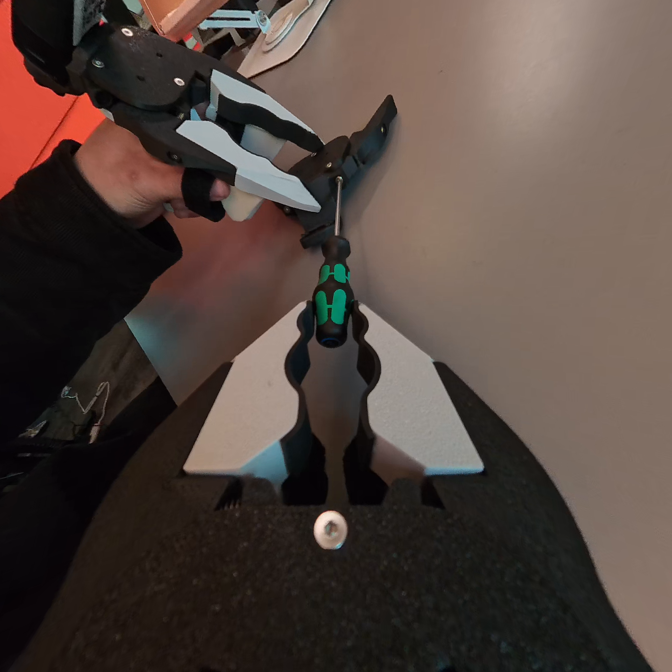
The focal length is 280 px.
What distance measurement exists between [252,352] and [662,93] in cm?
22.4

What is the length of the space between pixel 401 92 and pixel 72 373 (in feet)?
1.355

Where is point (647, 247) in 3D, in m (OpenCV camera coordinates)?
(0.129, -0.037, 0.117)

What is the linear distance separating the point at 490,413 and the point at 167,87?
255 millimetres

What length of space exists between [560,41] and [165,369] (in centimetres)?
41.2

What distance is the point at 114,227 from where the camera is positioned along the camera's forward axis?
225mm

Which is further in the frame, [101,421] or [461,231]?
[101,421]

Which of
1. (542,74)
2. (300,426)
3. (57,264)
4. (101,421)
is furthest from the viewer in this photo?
(101,421)

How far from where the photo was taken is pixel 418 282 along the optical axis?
17.1 cm

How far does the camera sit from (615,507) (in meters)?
0.097

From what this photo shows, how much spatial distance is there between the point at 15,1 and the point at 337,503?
30.7 centimetres

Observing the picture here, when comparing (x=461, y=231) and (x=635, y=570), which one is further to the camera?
(x=461, y=231)

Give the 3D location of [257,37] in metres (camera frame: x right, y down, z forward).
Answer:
(-0.159, -0.601, 0.569)

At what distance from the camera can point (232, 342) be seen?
0.832ft

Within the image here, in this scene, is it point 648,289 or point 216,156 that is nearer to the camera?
point 648,289

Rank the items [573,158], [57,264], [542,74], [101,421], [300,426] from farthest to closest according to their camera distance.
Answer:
[101,421] > [57,264] > [542,74] > [573,158] > [300,426]

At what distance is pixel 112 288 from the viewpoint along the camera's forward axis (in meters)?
0.256

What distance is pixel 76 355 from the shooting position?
27.3 centimetres

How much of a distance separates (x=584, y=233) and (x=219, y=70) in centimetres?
26.5

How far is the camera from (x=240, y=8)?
570 mm

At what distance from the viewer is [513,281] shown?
14.1 centimetres

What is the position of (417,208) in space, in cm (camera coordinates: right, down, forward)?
(5.5, -8.7, 19.2)

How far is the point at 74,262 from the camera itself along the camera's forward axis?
0.747 feet
